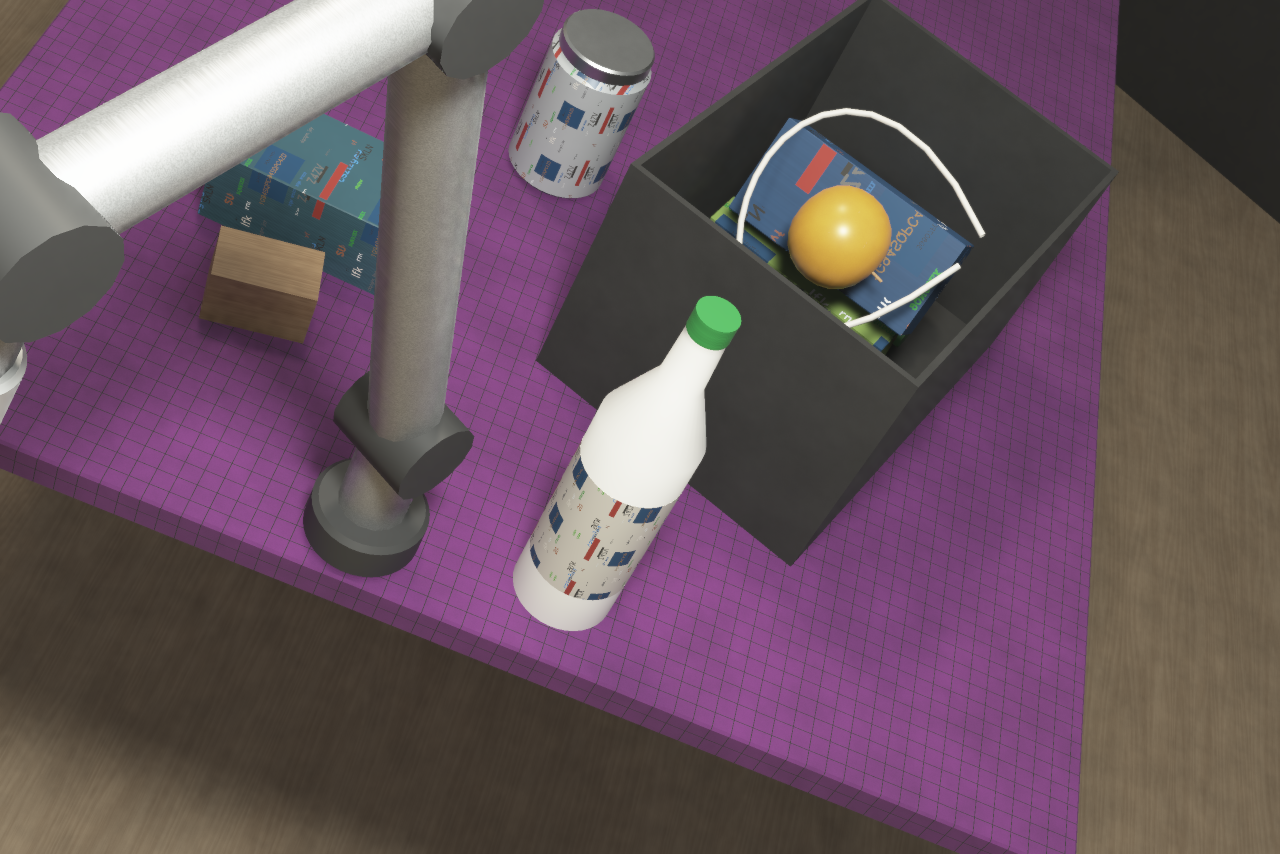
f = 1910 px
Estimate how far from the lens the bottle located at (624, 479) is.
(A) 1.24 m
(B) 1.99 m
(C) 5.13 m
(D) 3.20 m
A

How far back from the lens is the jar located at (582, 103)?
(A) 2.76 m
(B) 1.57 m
B

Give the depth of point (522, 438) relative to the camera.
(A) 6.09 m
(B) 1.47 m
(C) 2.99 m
B

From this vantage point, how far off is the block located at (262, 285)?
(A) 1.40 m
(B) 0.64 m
A

